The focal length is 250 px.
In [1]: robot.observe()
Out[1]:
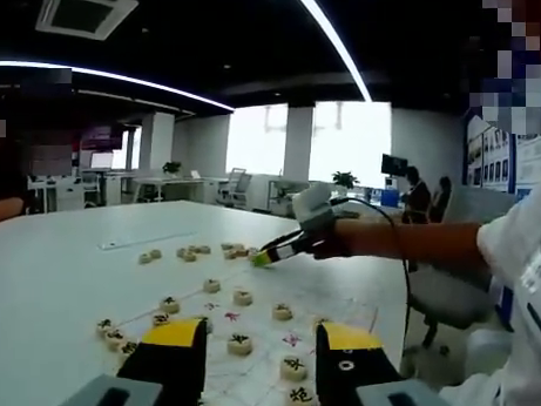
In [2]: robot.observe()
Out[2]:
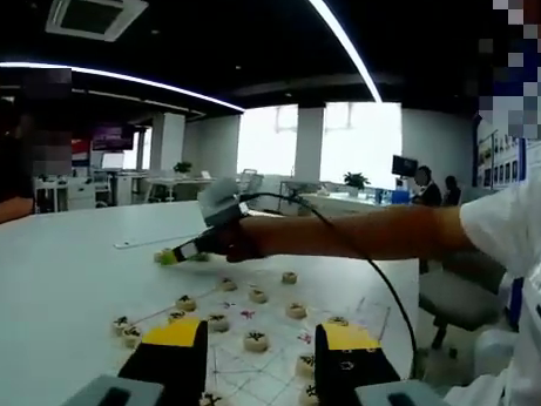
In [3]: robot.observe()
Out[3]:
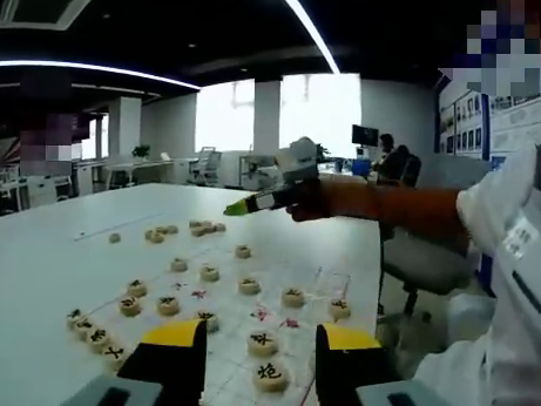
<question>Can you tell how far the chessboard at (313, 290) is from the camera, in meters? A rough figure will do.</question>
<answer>0.3</answer>
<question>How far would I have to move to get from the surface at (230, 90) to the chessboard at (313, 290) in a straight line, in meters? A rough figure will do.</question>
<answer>5.9</answer>
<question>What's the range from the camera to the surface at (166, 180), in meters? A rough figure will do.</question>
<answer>4.2</answer>
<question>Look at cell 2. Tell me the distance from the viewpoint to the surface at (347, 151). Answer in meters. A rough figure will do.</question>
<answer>4.7</answer>
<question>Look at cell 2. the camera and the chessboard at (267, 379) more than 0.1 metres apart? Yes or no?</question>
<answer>Yes</answer>
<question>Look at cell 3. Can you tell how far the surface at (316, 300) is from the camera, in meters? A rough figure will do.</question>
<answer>0.3</answer>
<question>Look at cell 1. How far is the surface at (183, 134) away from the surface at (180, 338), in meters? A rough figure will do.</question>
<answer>7.5</answer>
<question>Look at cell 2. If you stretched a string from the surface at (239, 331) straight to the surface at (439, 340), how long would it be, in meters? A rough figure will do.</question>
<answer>1.1</answer>
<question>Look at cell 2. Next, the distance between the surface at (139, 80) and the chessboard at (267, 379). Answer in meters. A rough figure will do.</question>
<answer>4.8</answer>
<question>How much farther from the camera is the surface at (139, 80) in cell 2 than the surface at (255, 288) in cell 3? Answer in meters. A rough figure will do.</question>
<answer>3.3</answer>
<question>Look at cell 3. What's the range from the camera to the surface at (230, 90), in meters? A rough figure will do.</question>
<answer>5.4</answer>
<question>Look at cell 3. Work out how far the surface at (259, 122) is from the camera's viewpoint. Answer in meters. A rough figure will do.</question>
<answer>5.1</answer>
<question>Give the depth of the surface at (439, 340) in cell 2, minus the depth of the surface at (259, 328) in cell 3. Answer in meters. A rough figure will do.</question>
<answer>0.6</answer>
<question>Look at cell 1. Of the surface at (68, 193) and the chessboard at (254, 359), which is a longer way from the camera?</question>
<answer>surface at (68, 193)</answer>
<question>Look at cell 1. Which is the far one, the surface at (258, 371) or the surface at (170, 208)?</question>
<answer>surface at (170, 208)</answer>
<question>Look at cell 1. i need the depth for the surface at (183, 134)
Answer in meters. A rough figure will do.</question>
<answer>6.8</answer>
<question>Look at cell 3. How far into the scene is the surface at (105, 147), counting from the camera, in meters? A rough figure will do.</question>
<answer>5.6</answer>
